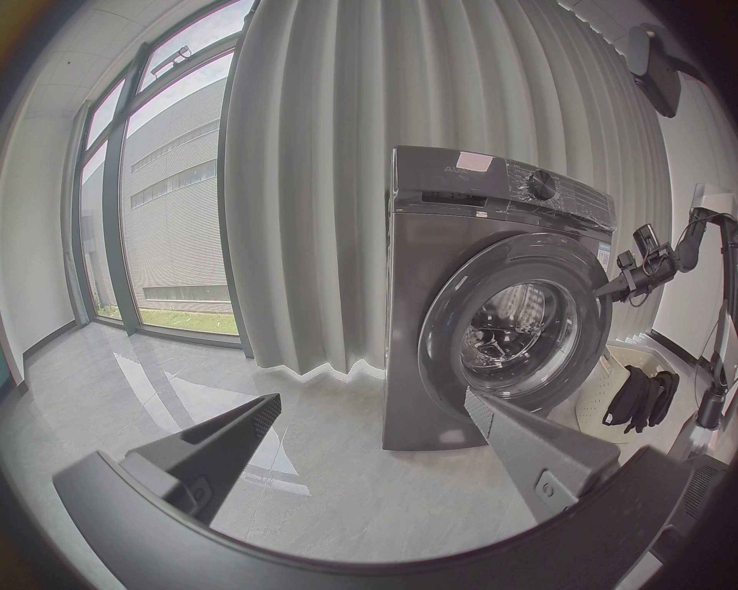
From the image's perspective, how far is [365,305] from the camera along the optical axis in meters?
0.86

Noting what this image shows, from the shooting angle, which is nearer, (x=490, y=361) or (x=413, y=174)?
(x=413, y=174)

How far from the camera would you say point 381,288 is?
2.615ft

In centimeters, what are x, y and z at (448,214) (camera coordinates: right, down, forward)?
(14.3, -14.3, 32.6)

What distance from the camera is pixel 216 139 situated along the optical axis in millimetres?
754

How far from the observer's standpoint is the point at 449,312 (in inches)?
13.87

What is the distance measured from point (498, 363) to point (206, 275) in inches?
61.84

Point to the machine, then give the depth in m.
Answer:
(415, 307), 0.389 m

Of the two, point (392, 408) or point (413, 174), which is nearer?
point (413, 174)

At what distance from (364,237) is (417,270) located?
449mm

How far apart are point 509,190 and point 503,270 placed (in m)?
0.15

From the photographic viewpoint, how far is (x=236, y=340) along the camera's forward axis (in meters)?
1.15

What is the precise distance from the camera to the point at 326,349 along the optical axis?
944mm

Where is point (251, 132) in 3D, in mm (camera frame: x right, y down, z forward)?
(-485, -672, 607)

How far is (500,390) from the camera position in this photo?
1.390 feet

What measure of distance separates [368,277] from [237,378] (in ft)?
2.79

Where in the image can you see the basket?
(595, 391)

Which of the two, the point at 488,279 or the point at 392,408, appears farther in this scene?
the point at 392,408

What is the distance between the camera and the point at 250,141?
622 millimetres

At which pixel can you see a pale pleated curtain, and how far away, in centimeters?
(307, 191), 71.4 centimeters
